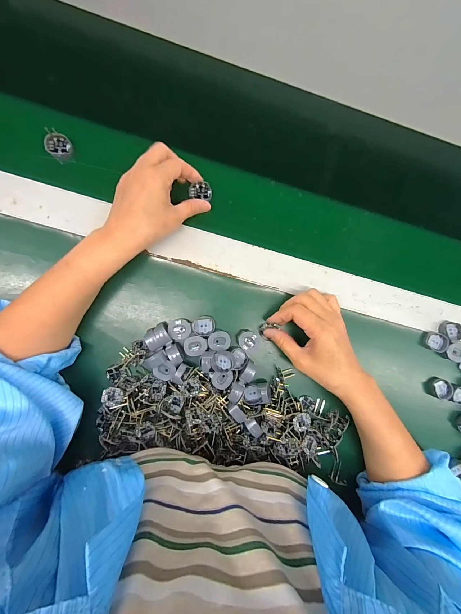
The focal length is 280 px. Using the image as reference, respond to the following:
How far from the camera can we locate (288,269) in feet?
1.22

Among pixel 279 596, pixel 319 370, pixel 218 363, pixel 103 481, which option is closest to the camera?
pixel 279 596

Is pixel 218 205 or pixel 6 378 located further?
pixel 218 205

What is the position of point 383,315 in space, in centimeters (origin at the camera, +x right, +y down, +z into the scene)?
(21.6, 1.2, 38.4)

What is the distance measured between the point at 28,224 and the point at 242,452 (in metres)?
0.39

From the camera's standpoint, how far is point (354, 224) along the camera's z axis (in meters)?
0.39

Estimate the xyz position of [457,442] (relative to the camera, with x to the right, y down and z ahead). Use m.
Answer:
(0.333, 0.198, 0.393)

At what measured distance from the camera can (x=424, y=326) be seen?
0.39m

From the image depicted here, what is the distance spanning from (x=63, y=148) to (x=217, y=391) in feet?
1.17

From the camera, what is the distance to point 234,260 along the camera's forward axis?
0.36 m

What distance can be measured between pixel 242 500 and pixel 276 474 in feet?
0.20

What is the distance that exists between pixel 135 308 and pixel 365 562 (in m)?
0.34

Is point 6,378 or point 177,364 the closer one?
point 6,378

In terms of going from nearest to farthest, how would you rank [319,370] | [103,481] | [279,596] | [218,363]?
[279,596] < [103,481] < [319,370] < [218,363]

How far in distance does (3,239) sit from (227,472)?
0.38 meters

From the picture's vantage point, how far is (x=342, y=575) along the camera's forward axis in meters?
0.18

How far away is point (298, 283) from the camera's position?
1.226ft

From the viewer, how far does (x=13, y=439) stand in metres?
0.25

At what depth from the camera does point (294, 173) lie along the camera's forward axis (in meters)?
0.65

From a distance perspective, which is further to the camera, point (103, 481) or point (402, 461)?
point (402, 461)

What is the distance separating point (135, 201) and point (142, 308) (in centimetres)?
12.8

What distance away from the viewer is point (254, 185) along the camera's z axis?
38.0 cm

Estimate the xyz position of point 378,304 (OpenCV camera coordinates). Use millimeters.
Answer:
(207, -4, 381)
